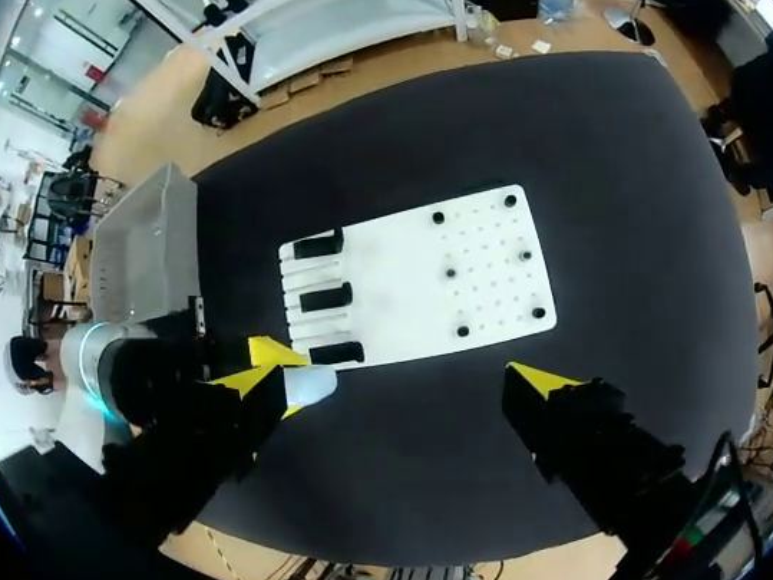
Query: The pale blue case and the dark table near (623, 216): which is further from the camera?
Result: the dark table
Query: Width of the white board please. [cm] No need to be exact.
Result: ~16 centimetres
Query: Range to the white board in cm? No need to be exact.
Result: ~32 centimetres
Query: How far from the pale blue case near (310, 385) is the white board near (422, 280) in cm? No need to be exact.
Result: ~18 centimetres
